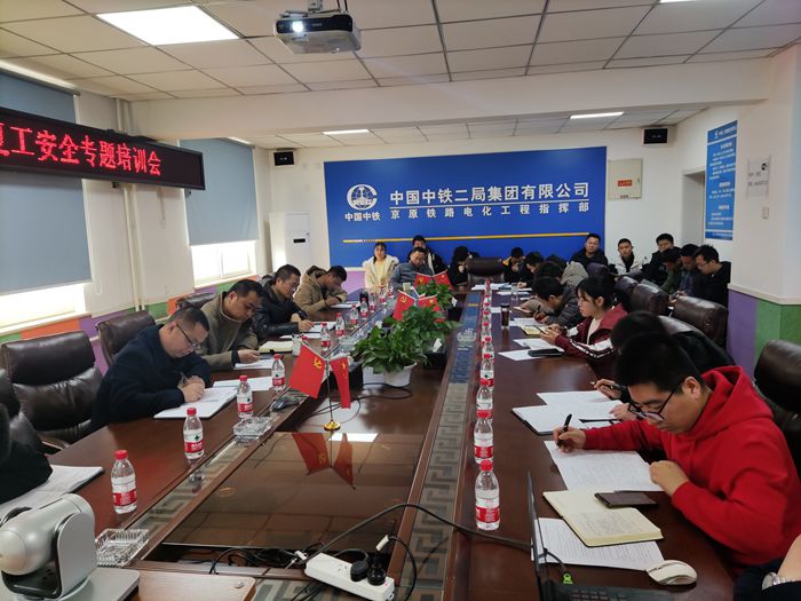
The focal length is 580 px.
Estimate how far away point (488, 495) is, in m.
1.570
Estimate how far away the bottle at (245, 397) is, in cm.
266.8
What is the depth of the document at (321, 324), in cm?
495.8
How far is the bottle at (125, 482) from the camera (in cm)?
177.6
